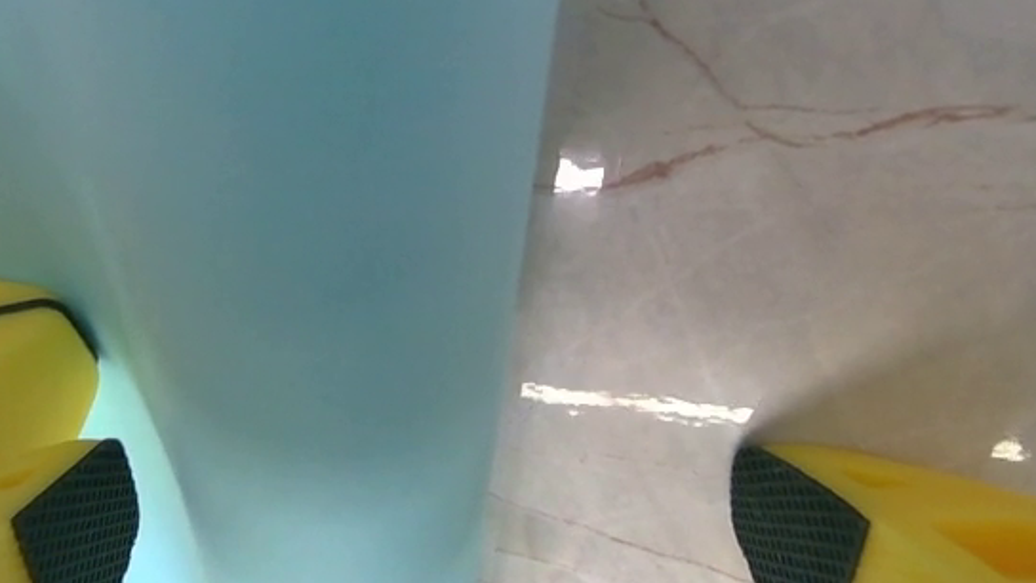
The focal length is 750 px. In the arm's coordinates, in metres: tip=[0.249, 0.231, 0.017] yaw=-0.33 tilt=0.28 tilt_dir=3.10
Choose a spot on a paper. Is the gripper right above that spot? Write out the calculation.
Paper: at (267, 115)
Where the gripper would land: (450, 440)
Offset right in the picture ≈ -0.017 m
Offset up in the picture ≈ 0.047 m
Picture right, in the arm's axes = (cos(yaw), sin(yaw)) = (cos(-0.33), sin(-0.33)) = (0.946, -0.324)
Picture up, in the arm's axes = (-sin(yaw), cos(yaw)) = (0.324, 0.946)
Move = offset right · picture right + offset up · picture up = -0.017 · (0.946, -0.324) + 0.047 · (0.324, 0.946) = (-0.001, 0.050) m
Target = tip + move = (0.249, 0.231) + (-0.001, 0.050) = (0.248, 0.281) m
Distance to move = √((-0.001)² + 0.050²) = 0.050 m
Lined up (within 0.02 m)? 0.050 ≥ 0.02, so no
